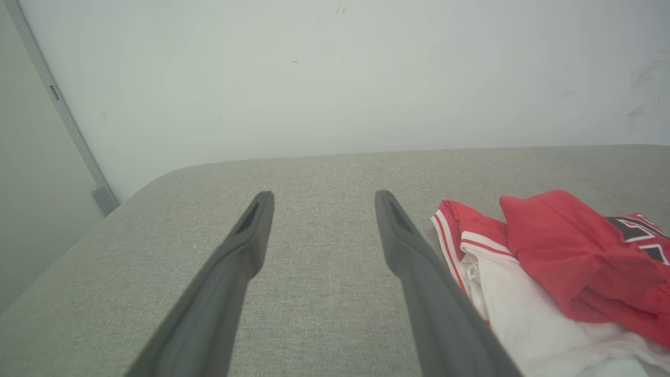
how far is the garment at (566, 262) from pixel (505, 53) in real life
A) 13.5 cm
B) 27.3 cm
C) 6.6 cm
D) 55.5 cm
D)
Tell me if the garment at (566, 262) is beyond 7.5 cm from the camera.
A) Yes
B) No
A)
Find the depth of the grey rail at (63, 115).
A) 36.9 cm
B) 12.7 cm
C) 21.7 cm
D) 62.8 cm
D)
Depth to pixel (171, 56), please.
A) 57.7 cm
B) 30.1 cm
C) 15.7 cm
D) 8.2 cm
A)
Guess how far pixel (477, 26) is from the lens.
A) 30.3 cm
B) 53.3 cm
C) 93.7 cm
B)
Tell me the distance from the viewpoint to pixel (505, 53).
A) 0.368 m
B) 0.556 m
B)
